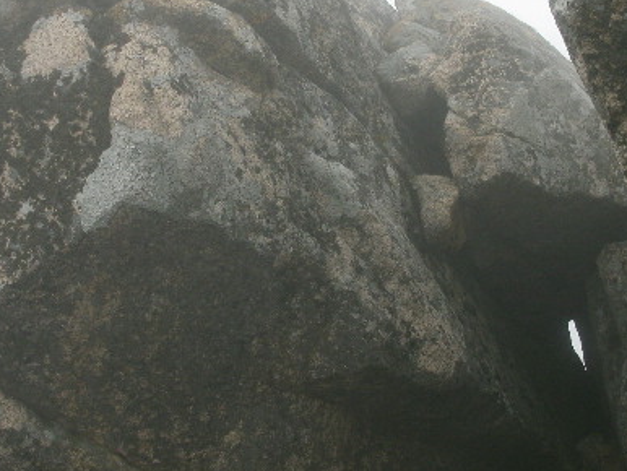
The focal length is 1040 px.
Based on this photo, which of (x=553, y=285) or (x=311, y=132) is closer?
(x=311, y=132)

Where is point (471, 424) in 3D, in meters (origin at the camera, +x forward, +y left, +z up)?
(9.23, -1.37, -1.63)

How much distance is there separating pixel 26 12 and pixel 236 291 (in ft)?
10.8

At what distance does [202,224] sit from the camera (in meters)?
8.14

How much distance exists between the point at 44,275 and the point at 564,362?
18.9 ft

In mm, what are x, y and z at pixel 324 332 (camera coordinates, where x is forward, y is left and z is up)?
(8427, -83, -764)

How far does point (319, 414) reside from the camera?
28.5 ft

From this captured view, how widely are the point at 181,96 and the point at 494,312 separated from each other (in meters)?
3.98

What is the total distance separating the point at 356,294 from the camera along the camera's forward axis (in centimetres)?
848

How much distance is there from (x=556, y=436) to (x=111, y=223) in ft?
15.6

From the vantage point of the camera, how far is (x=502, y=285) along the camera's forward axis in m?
10.8

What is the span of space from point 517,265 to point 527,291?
437 mm

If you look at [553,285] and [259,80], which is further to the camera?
[553,285]

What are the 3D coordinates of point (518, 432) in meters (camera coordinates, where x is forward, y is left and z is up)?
(9.48, -1.83, -1.74)

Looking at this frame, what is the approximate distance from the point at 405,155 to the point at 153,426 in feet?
12.5

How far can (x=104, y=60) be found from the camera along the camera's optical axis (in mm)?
8808

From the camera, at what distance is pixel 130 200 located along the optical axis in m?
8.03

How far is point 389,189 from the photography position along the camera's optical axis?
9.61 m

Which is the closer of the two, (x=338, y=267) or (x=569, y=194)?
(x=338, y=267)

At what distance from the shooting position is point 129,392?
27.7 ft

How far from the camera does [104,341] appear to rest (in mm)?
8340
